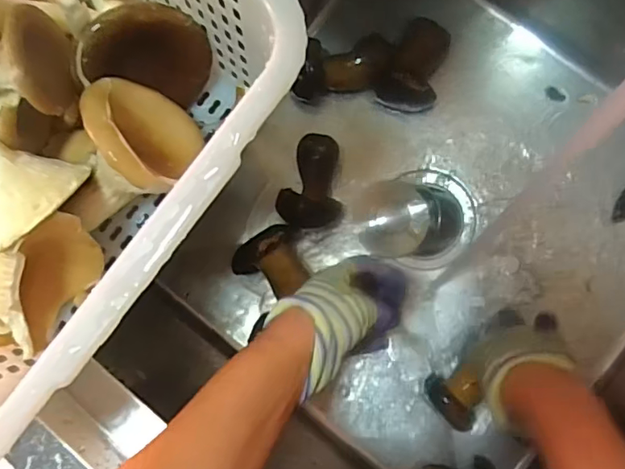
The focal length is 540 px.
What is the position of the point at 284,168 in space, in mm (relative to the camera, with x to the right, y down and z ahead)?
(-33, -78, 641)

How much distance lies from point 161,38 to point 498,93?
40.7 centimetres

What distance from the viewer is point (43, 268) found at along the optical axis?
0.356 m

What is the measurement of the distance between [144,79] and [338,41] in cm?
35.3

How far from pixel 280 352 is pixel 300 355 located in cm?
1.4

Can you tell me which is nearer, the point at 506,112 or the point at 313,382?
the point at 313,382

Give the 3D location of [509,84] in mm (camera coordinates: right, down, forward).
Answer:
(217, -166, 598)

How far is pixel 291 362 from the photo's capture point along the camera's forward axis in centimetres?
34.8

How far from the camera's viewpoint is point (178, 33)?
32.6 cm

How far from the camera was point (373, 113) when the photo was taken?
62.1 centimetres

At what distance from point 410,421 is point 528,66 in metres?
0.409

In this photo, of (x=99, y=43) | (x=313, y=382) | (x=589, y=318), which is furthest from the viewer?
(x=589, y=318)

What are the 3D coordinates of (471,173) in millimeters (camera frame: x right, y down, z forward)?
(176, -68, 600)

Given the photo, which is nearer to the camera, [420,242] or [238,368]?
[238,368]

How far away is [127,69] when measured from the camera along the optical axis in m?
0.327

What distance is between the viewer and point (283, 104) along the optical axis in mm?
629

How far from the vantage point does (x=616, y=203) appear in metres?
0.583

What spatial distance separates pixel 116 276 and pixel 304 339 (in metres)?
0.142

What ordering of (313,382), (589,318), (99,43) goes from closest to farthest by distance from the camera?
(99,43) < (313,382) < (589,318)

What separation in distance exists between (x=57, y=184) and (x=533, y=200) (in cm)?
48.0

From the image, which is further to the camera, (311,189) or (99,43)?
(311,189)

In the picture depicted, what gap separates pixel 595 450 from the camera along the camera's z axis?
33.2 cm

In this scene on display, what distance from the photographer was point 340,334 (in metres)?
0.368
